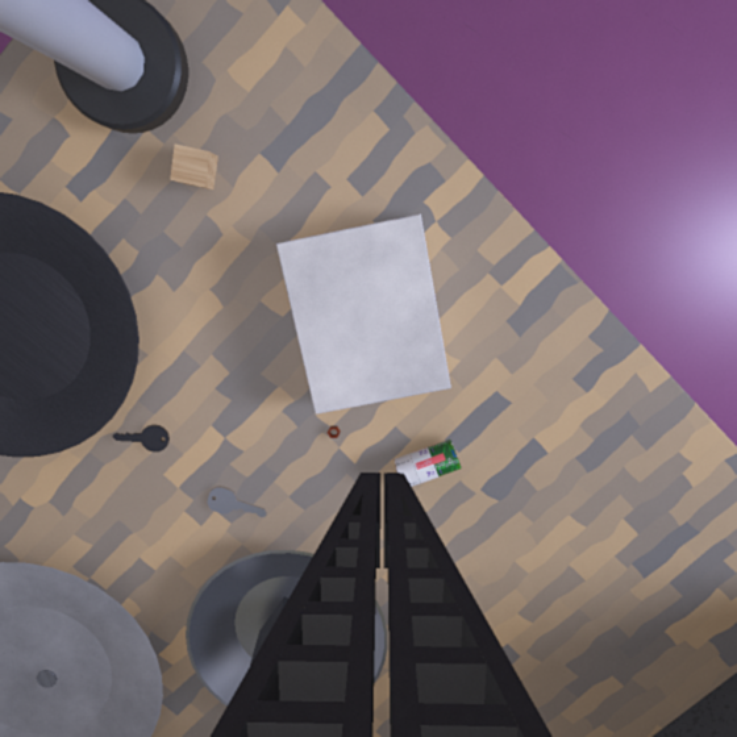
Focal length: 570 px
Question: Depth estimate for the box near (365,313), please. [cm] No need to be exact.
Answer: About 42 cm from the camera.

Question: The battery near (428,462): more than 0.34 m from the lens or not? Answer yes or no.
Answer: yes

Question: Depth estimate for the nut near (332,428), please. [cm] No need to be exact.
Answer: 48 cm or so.

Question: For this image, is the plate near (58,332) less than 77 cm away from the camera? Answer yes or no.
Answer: yes

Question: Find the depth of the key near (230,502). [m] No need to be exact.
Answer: Depth: 0.49 m.

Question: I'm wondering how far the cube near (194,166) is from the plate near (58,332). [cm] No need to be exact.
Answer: About 18 cm apart.

